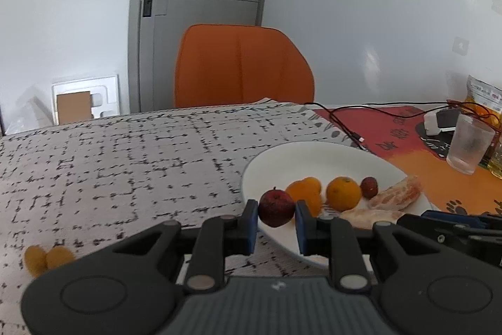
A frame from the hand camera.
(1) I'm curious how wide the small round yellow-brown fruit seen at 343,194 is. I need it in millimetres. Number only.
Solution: 37
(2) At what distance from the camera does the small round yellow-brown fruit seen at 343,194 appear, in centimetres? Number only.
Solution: 26.3
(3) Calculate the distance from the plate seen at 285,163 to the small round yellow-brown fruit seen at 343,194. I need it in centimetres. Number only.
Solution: 8.1
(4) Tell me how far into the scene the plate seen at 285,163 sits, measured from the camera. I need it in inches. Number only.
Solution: 12.2
